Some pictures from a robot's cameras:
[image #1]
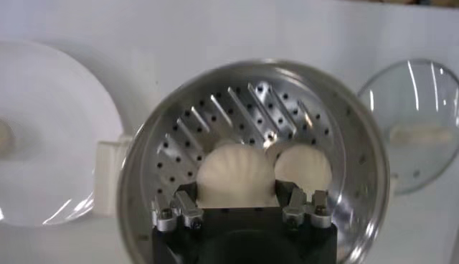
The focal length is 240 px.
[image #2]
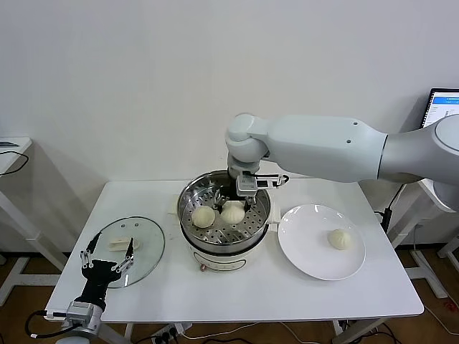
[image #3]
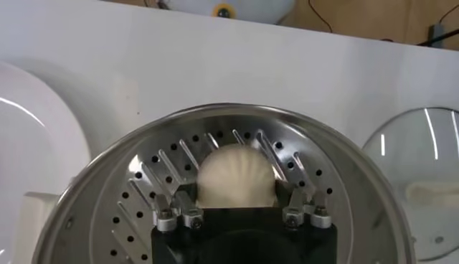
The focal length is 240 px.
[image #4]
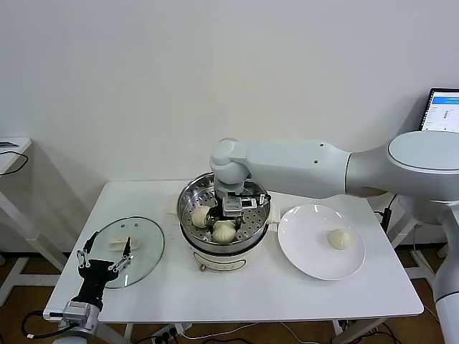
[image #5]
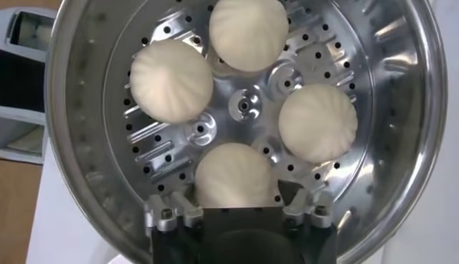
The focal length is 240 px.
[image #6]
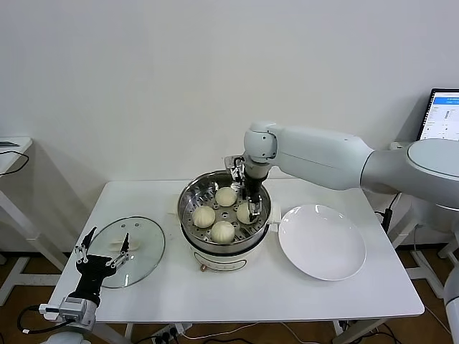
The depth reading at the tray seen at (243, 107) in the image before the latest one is 24.5 cm.
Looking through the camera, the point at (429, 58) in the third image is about 41.9 cm away.
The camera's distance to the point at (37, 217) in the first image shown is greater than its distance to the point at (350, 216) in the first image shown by 11.3 cm.
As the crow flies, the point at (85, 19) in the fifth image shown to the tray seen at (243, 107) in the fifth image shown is 15.4 cm.
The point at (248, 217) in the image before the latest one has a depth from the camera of 15.6 cm.
